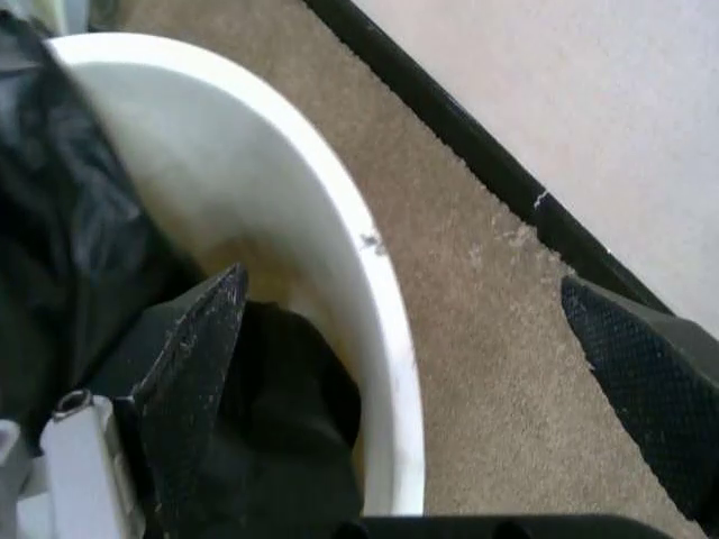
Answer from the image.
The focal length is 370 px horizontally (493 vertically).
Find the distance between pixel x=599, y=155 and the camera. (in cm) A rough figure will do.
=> 31 centimeters.
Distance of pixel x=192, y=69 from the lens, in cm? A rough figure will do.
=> I'd estimate 16 centimeters.
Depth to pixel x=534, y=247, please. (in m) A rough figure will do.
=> Estimated at 0.43 meters.
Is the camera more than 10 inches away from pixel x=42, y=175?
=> No.
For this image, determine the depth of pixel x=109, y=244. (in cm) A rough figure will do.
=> 16 centimeters.
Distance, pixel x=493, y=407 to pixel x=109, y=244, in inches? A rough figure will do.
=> It comes to 15 inches.
